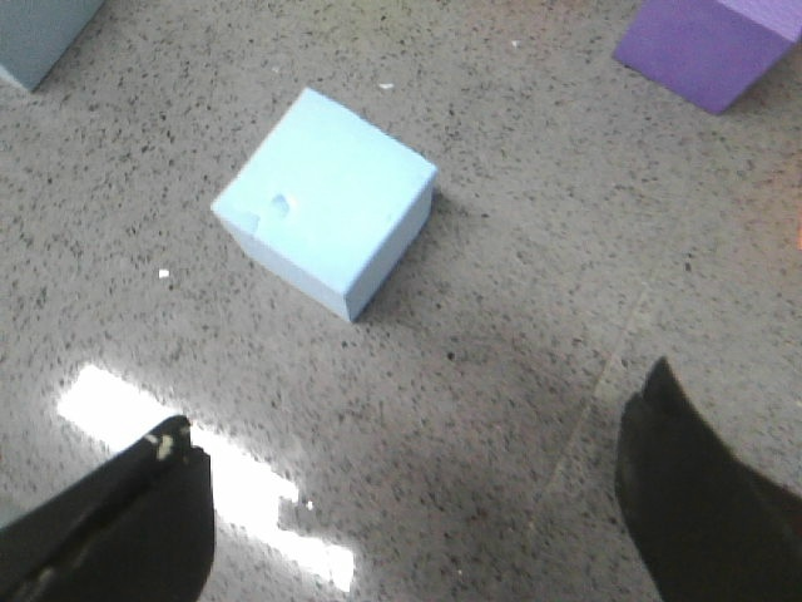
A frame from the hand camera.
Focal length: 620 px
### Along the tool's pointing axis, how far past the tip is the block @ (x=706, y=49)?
Estimated 19.5 centimetres.

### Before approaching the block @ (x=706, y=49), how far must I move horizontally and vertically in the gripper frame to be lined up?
The gripper should go 13.1 centimetres to the right and 7.2 centimetres up.

